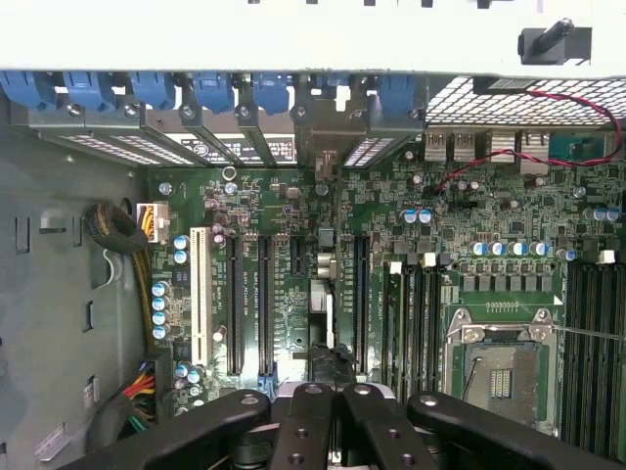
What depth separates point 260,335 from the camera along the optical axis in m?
0.25

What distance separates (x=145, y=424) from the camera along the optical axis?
0.22 meters

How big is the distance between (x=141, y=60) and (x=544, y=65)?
0.10 meters

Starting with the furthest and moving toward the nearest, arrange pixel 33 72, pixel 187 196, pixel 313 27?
pixel 187 196 → pixel 33 72 → pixel 313 27

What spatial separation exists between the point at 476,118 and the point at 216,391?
22.7cm

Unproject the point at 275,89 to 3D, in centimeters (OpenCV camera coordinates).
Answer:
(-1.2, -5.0, 12.7)

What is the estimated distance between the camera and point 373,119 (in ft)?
0.45

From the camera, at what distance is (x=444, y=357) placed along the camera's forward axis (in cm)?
25.5

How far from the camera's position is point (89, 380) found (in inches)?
7.53

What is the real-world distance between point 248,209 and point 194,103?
0.12m

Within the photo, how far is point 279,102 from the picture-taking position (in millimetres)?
131

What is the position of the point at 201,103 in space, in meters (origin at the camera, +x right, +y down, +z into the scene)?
(-0.037, -0.046, 0.129)

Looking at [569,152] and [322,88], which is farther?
[569,152]

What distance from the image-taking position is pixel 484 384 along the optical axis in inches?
10.04

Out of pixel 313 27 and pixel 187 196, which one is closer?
pixel 313 27

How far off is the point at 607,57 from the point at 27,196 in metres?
0.20

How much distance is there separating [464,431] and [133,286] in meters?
0.21

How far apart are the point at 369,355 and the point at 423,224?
93mm

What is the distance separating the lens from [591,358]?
25.6 centimetres

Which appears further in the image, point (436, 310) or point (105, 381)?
point (436, 310)

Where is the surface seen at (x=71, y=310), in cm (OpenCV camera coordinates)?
(-11.1, 3.3, 17.7)

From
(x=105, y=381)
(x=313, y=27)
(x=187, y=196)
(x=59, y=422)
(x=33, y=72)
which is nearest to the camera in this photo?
(x=313, y=27)

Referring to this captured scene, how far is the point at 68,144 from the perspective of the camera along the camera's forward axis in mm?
163
